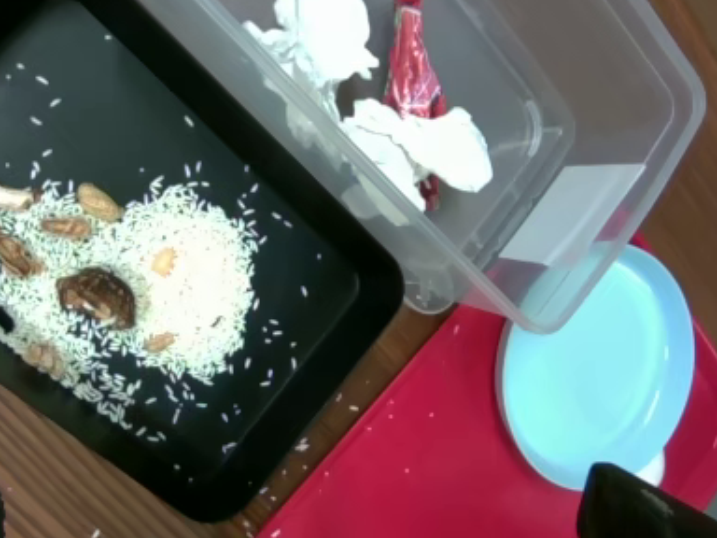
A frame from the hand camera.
**Along the approach direction, how far is the black tray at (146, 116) past the fingertips?**
274 millimetres or so.

**How much should the hand move in the plane perpendicular to the gripper's axis to point right at the black tray?**
81 millimetres to the left and 5 millimetres up, roughly.

**Say how far the tool tip is from the plate at (594, 383).**
Approximately 440 millimetres.

